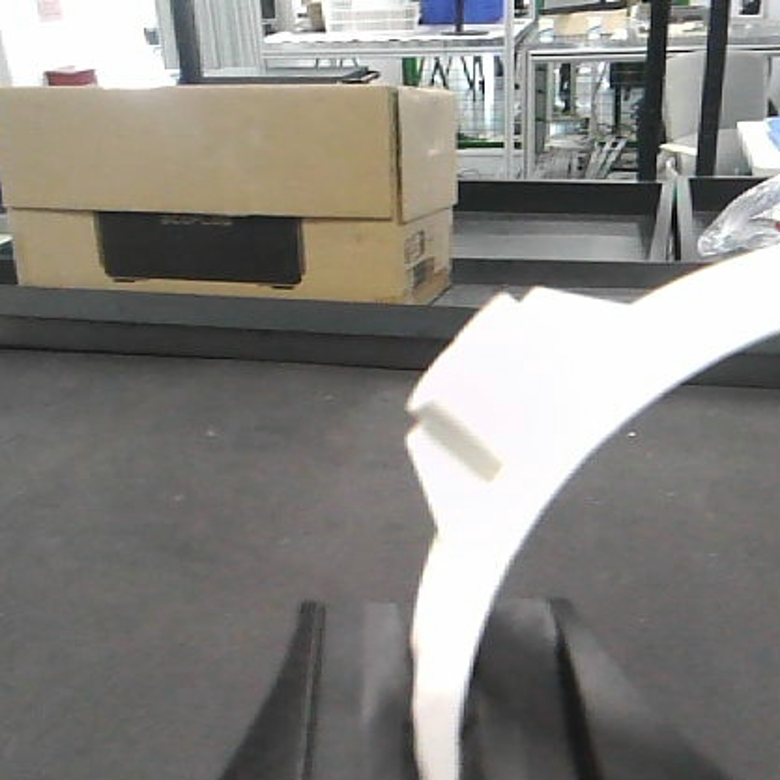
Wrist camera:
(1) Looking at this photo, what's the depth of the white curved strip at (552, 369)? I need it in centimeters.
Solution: ~10.1 cm
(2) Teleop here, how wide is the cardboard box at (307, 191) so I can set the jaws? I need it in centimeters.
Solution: ~21.6 cm
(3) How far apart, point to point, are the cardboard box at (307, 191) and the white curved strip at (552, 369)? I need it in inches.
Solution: ~35.2 in
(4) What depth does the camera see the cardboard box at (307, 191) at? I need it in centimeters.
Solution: ~95.5 cm
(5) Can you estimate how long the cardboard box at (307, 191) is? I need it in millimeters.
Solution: ~502 mm
